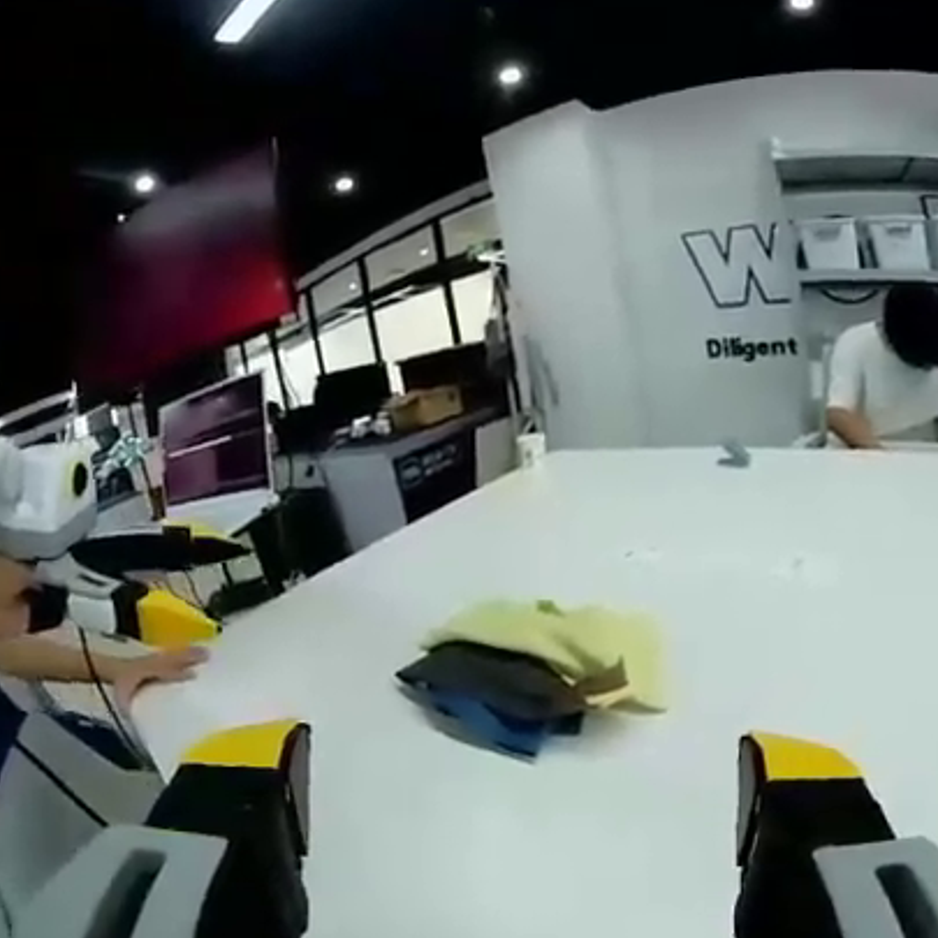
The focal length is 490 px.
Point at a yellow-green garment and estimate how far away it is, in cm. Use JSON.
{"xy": [598, 649], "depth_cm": 38.5}
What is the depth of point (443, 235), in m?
3.699
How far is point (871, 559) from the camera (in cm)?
48.9
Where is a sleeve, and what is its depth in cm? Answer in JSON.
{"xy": [844, 371], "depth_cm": 110.3}
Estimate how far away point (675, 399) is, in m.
2.718
